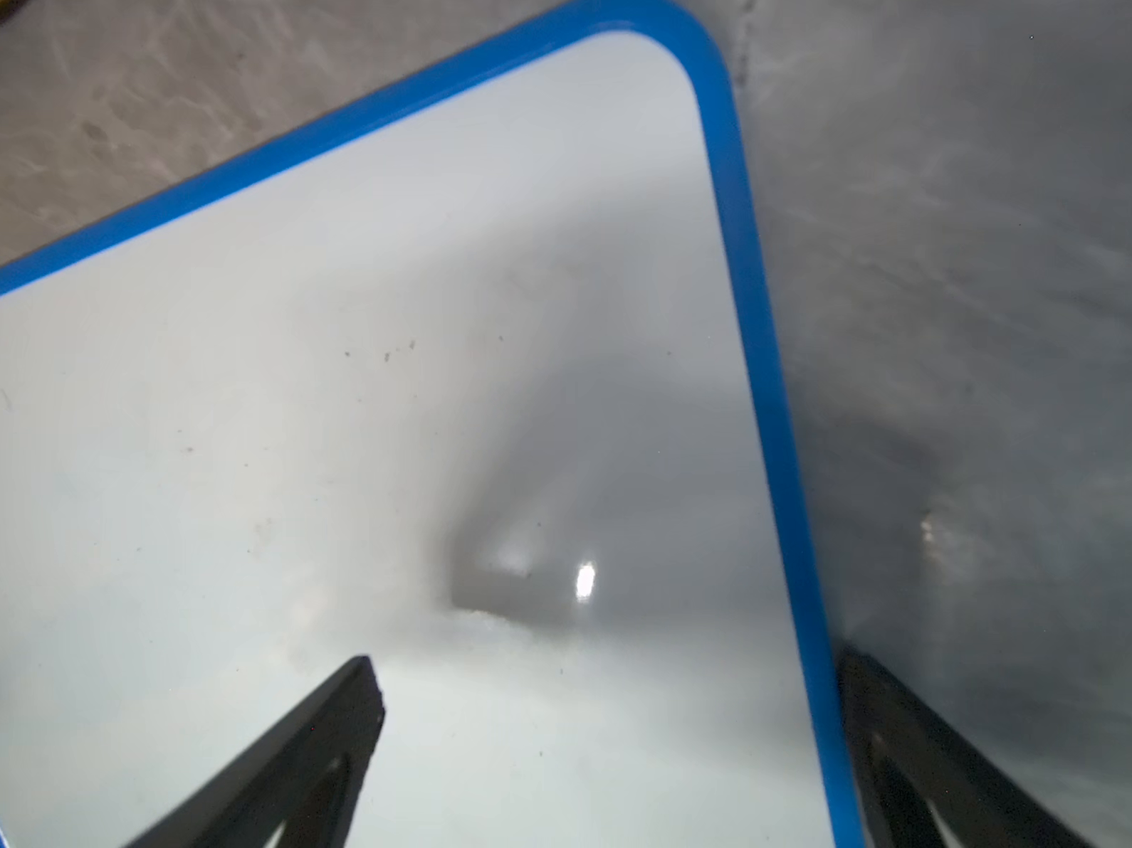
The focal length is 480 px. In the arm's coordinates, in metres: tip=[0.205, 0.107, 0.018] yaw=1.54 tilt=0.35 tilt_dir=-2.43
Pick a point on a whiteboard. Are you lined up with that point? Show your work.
Whiteboard: at (360, 405)
Where the gripper would land: (627, 644)
Error right in the picture ≈ -0.063 m
Error up in the picture ≈ 0.048 m
Picture right, in the arm's axes = (cos(yaw), sin(yaw)) = (cos(1.54), sin(1.54)) = (0.031, 1.000)
Picture up, in the arm's axes = (-sin(yaw), cos(yaw)) = (-1.000, 0.031)
Move = error right × picture right + error up × picture up = -0.063 × (0.031, 1.000) + 0.048 × (-1.000, 0.031) = (-0.050, -0.062) m
New position = tip + move = (0.205, 0.107) + (-0.050, -0.062) = (0.155, 0.045) m
Length of the move = √((-0.050)² + (-0.062)²) = 0.080 m
Lined up (within 0.02 m)? 0.080 ≥ 0.02, so no
